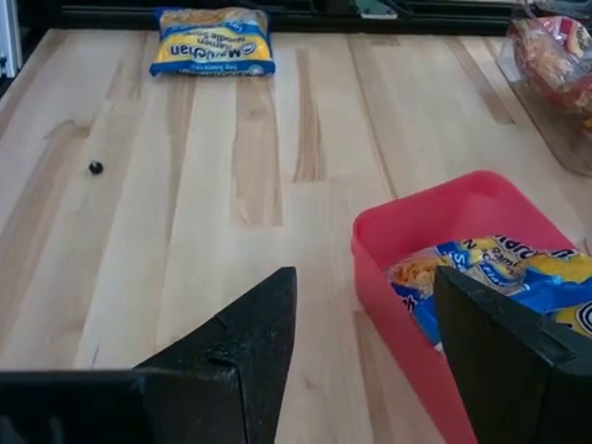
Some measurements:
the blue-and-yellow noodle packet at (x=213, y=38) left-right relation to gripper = left
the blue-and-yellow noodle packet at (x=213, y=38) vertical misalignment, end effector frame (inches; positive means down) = -3.6
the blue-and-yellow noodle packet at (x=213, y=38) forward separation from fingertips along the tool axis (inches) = 15.7
